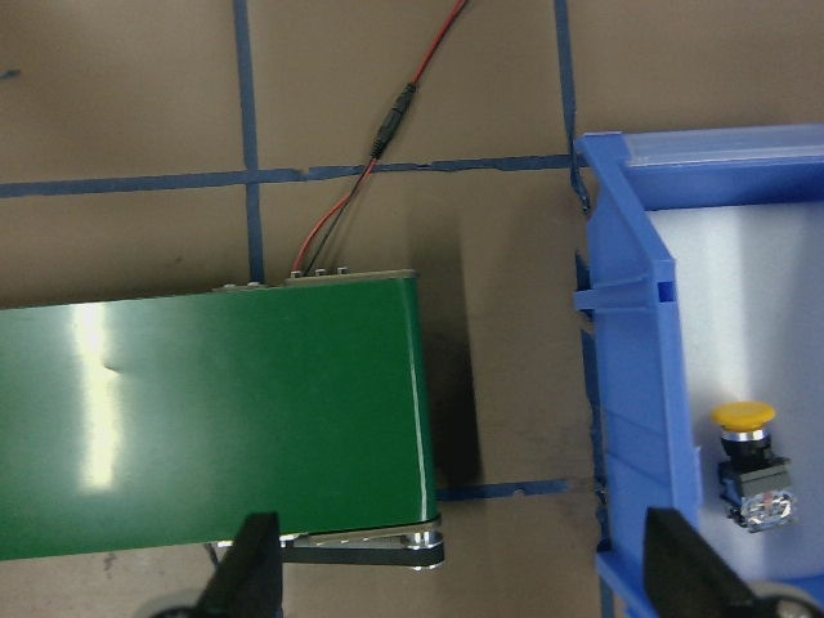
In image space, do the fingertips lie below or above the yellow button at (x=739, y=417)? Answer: Below
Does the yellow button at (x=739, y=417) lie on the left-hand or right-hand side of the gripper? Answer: right
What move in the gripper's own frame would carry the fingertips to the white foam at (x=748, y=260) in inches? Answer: right by 8.7 / up by 2.5 / forward by 10.5
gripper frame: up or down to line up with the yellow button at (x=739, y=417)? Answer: down
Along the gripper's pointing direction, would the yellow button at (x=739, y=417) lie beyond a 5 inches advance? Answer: Yes
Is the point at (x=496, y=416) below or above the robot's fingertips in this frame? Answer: Above
